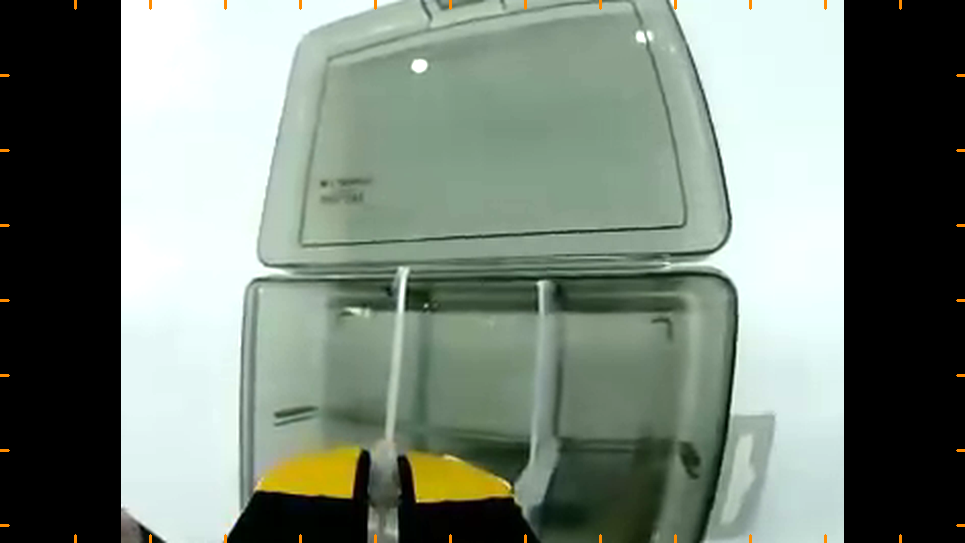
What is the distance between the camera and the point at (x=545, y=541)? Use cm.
around 14.4 centimetres

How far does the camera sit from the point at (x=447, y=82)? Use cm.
around 15.1 centimetres

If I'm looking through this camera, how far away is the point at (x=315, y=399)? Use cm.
around 17.5 centimetres

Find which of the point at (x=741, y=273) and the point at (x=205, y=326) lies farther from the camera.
the point at (x=205, y=326)

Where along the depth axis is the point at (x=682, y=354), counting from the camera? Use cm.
around 14.2 centimetres

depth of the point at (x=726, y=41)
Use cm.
around 14.6 centimetres

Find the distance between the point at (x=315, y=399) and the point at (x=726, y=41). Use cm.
around 24.1 centimetres

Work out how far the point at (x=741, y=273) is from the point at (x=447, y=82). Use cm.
around 13.0 centimetres

